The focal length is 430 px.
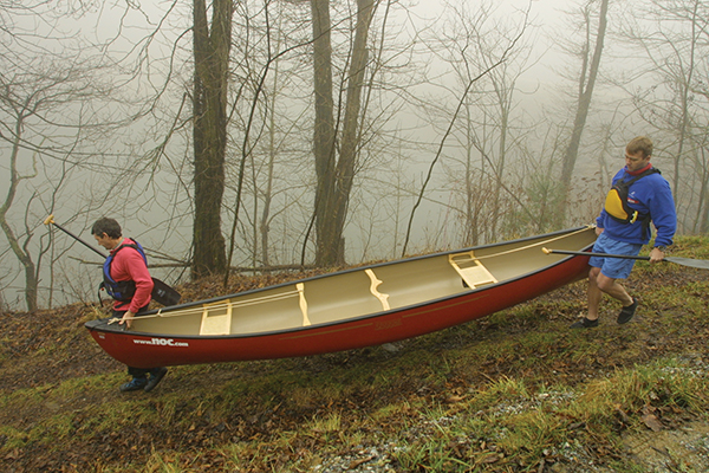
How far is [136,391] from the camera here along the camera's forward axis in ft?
14.8

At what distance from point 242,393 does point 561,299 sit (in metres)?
4.13

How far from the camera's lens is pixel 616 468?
2.39 m

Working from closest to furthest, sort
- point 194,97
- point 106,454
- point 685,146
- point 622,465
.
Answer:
point 622,465, point 106,454, point 194,97, point 685,146

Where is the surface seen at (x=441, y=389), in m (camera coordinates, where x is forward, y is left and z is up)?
(3.81, -0.78, -1.37)

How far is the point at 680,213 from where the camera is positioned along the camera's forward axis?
1864 cm

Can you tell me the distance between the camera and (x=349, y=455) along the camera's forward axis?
9.48 ft

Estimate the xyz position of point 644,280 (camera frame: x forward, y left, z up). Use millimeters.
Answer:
(5949, -4056, -620)

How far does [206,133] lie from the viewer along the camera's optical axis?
7.41m

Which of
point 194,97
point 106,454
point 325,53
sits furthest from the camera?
point 325,53

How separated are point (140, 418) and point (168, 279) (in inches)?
205

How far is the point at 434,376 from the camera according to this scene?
4027 millimetres

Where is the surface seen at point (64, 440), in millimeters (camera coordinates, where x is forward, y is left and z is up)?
(3902, 2660, -1869)

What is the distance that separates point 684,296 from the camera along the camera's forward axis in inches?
203

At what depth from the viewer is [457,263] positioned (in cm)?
529

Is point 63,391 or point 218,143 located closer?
point 63,391

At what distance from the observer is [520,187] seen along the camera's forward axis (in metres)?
10.9

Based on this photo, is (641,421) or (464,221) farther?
(464,221)

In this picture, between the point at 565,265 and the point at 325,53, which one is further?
the point at 325,53

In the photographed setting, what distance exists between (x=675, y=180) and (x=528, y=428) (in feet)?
53.8

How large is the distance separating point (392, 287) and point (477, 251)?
1.17 meters

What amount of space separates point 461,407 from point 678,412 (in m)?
1.41

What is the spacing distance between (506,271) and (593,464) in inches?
120
